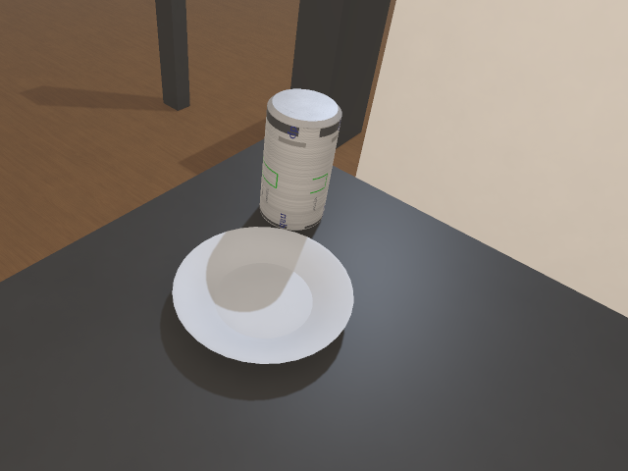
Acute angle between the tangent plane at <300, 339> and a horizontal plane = 27 deg
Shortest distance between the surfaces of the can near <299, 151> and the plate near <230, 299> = 1.7 centimeters
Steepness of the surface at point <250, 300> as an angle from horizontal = 0 deg
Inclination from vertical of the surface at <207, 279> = 62 deg
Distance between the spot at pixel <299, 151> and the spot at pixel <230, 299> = 13.9 centimeters
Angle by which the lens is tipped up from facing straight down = 48 deg
